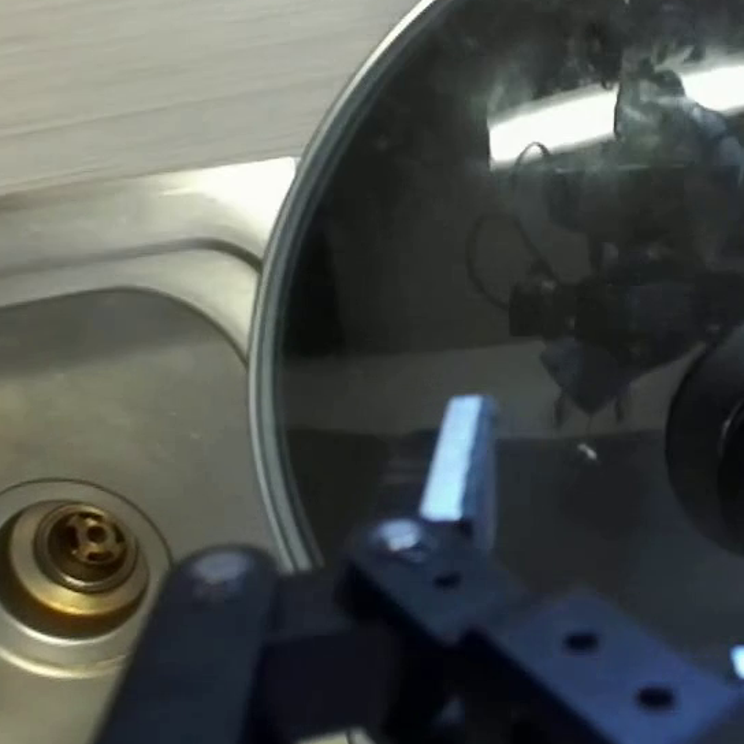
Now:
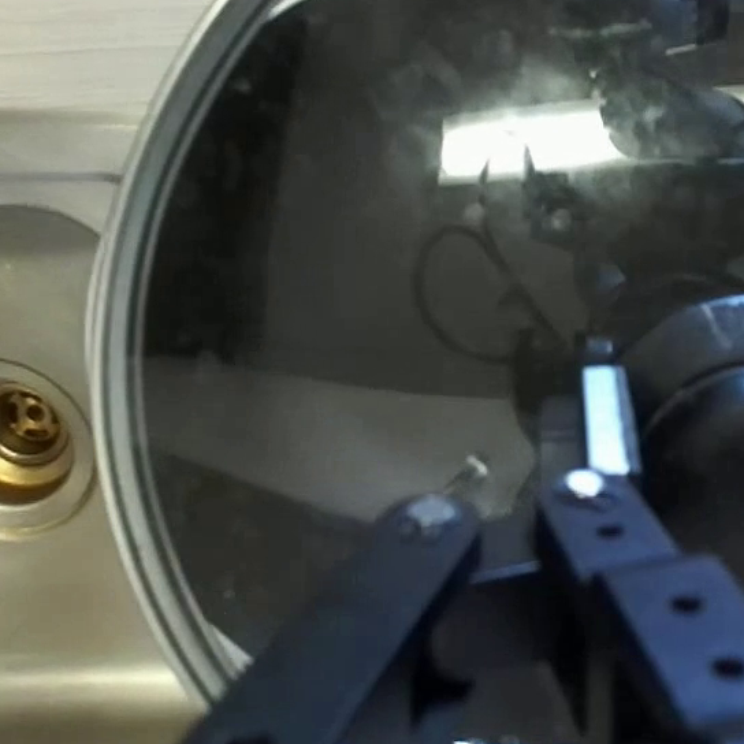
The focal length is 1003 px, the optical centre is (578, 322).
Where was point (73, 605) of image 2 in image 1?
hidden
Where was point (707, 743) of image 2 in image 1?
on the gripper
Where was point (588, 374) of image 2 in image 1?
moved
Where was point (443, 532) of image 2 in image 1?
on the gripper
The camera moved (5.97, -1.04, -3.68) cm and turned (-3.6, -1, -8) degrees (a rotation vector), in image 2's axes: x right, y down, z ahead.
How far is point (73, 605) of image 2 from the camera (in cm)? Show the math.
Same point in image 1: hidden, so can't triangulate
Estimated depth: about 64.2 cm
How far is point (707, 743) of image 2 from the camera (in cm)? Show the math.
Same point in image 1: it moves with the camera, so can't triangulate
Estimated depth: about 8.0 cm
